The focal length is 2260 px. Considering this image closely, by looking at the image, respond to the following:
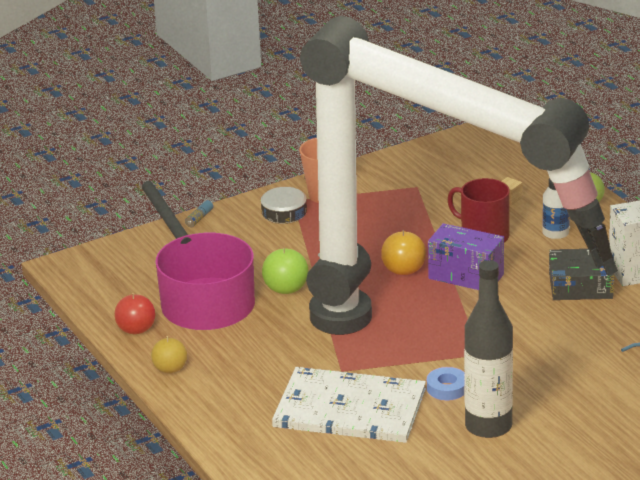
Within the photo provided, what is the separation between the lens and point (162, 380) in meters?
3.776

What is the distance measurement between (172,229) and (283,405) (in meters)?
0.482

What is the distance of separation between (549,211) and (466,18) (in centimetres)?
246.3

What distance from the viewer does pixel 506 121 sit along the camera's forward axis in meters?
3.514

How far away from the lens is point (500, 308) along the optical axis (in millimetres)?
3509

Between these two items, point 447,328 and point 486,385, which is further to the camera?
point 447,328

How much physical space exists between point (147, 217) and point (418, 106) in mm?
871

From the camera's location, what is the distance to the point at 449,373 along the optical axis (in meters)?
3.728

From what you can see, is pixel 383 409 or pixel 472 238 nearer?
pixel 383 409

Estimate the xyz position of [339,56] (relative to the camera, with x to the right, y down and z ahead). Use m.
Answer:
(0.031, -0.291, 3.584)

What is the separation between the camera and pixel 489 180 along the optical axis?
4.116 metres

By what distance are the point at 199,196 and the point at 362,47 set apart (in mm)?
2120

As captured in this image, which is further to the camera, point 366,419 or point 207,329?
point 207,329

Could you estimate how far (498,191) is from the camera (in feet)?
13.511

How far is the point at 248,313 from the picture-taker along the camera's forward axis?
12.904ft

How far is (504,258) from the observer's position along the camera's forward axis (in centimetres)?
406.0

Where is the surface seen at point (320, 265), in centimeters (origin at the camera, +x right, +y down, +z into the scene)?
(0.1, 4.3, 381.4)
